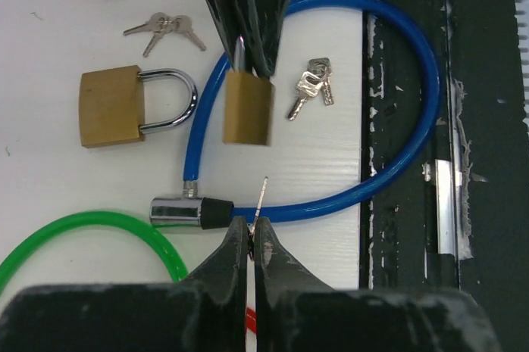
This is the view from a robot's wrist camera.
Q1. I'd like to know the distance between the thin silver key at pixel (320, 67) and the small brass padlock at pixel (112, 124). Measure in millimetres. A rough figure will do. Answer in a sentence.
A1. My estimate is 176 millimeters.

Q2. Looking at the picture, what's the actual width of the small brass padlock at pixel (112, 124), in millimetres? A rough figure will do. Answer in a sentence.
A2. I'd estimate 65 millimeters.

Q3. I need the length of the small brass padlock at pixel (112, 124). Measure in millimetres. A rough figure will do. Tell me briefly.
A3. around 99 millimeters

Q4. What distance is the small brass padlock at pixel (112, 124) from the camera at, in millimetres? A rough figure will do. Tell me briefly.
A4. About 266 millimeters from the camera.

